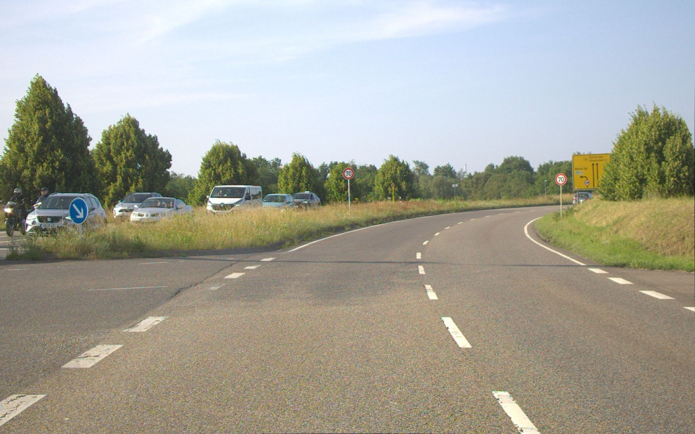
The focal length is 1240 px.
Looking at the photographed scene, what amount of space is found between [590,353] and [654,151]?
50127 mm

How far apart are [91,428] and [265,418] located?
118cm

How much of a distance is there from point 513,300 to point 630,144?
196ft

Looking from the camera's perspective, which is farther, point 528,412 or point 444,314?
point 444,314

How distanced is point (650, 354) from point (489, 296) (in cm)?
689

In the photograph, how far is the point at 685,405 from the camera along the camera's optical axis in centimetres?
928

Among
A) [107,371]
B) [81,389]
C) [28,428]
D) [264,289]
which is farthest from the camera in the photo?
[264,289]

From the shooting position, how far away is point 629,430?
8258 millimetres

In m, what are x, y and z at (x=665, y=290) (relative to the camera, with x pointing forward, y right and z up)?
(20.40, 5.26, -1.28)

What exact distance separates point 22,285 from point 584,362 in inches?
446

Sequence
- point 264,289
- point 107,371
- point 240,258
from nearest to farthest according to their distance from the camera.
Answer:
point 107,371 < point 264,289 < point 240,258

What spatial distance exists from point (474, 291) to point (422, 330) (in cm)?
576

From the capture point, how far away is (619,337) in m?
13.7

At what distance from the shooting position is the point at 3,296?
1804 centimetres

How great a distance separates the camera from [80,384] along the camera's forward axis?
32.4ft

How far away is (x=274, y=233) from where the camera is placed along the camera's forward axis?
3590cm

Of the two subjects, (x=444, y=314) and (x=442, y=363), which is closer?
(x=442, y=363)

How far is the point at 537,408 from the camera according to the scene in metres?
8.93

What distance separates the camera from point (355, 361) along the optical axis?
11393 millimetres

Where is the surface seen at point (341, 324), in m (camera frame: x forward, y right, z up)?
(14.52, -0.04, -1.31)

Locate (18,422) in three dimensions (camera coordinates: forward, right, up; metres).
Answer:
(8.27, -2.18, -1.39)

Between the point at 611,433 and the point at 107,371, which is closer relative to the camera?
the point at 611,433

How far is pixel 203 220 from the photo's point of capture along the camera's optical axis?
3528cm
